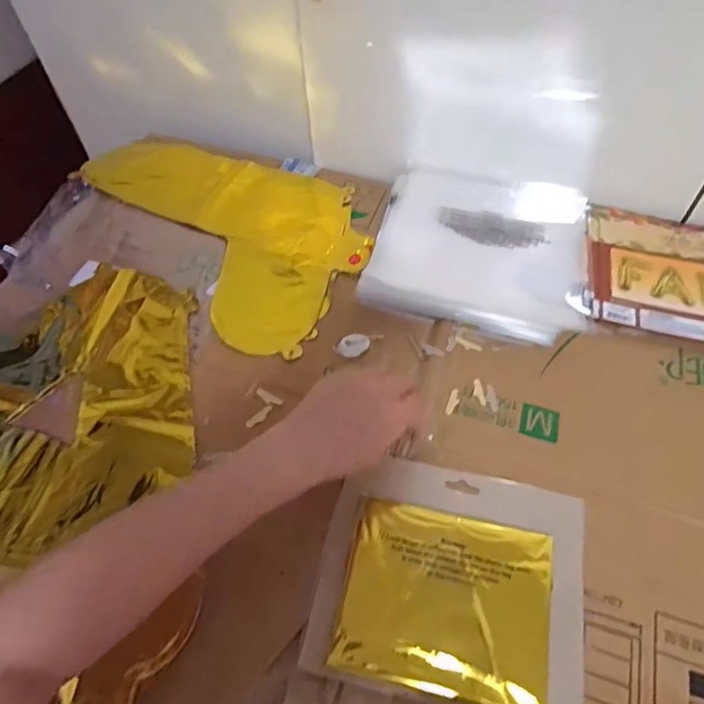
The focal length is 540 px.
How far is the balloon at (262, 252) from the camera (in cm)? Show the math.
Edges: (120, 148), (298, 356)
Actual size ≈ 32.9 cm
Apparent size = √((298 − 120)² + (356 − 148)²) = 274 px
Depth = focal length × actual size / apparent size = 540 × 32.9 / 274 = 64.8 cm
